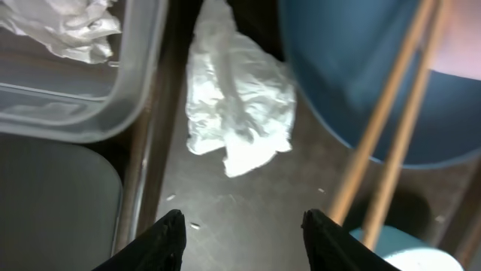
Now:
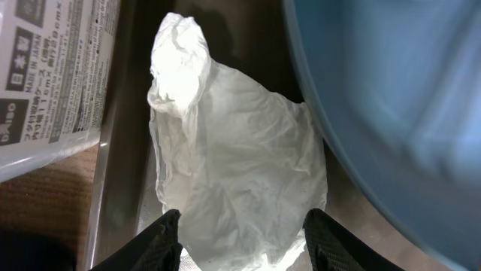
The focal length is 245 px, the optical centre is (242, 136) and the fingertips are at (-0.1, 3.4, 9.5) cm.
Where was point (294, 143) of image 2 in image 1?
[278, 85]
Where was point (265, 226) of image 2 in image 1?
[260, 132]
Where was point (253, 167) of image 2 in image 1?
[254, 98]
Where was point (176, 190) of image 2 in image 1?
[200, 111]
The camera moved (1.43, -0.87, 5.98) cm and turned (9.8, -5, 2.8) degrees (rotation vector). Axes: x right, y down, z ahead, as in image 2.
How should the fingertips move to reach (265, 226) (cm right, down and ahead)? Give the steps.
Match in image 1: (260, 132)
Lens distortion: small
Corrected for the turn = (260, 132) rotated by (-9.8, 5, -2.8) degrees = (283, 173)
Parallax in y = 173 - 226 = -53 px
Pixels from centre = 173 - 136 = 37 px
Depth = (focal length × move down - pixels from centre × move ahead) / parallax = (245 × (-0.87) - 37 × 5.98) / (-53) = (-213.15 - 221.26) / (-53) = -434.41 / (-53) = 8.2 cm
Right of the camera = (x - centre x) × depth / focal length = (265 - 242) × 8.2 / 245 = 0.8 cm
Down from the camera = (y - centre y) × depth / focal length = (226 - 136) × 8.2 / 245 = 3.0 cm
From the fingertips = (right, down, depth) - fingertips = (0.8, 3.0, 8.2) - (-0.1, 3.4, 9.5) = (0.9, -0.4, -1.3) cm
Would the fingertips close on that exact spot? yes
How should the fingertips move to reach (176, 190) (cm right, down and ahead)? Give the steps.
Match in image 1: (200, 111)
Lens distortion: small
Corrected for the turn = (200, 111) rotated by (-9.8, 5, -2.8) degrees = (222, 155)
Parallax in x = 222 - 176 = 46 px
Pixels from centre = 222 - 242 = -20 px
Depth = (focal length × move right - pixels from centre × move ahead) / parallax = (245 × 1.43 - (-20) × 5.98) / 46 = (350.35 - (-119.6)) / 46 = 469.95 / 46 = 10.2 cm
Right of the camera = (x - centre x) × depth / focal length = (176 - 242) × 10.2 / 245 = -2.7 cm
Down from the camera = (y - centre y) × depth / focal length = (190 - 136) × 10.2 / 245 = 2.2 cm
From the fingertips = (right, down, depth) - fingertips = (-2.7, 2.2, 10.2) - (-0.1, 3.4, 9.5) = (-2.6, -1.2, 0.7) cm
Would the fingertips close on that exact spot? maybe
